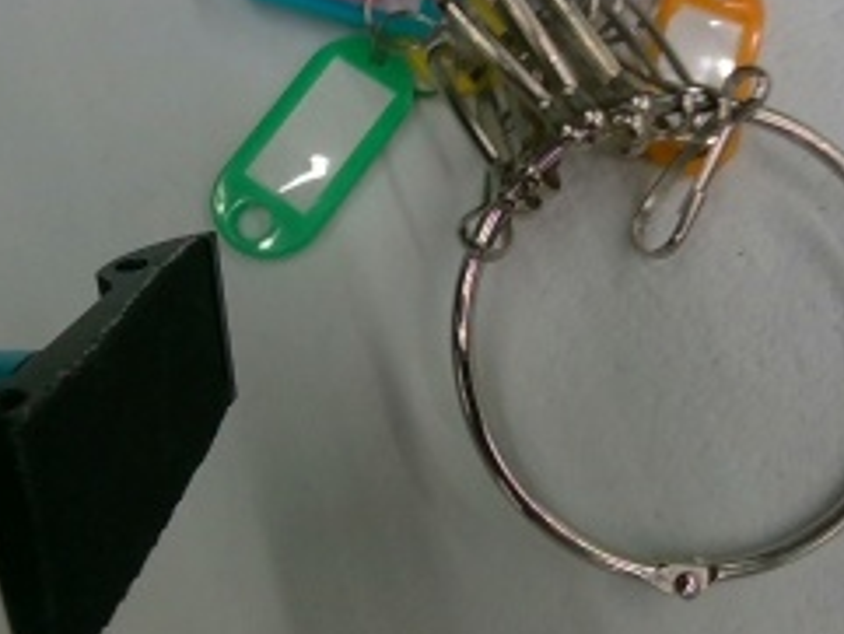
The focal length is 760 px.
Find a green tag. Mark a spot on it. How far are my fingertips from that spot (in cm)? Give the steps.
Where the fingertips would meet: pixel (535, 281), depth ≈ 11.2 cm
Green tag: pixel (313, 148), depth ≈ 14.5 cm
Ahead = object depth − fingertip depth = 14.5 − 11.2 = 3.3 cm
Right of the fingertips ≈ -4.0 cm
Down from the fingertips ≈ -2.3 cm
Distance = √(ahead² + right² + down²) = √(3.3² + (-4.0)² + (-2.3)²) = 5.7 cm
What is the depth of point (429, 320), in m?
0.141
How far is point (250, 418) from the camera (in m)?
0.135
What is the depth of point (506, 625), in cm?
13.1
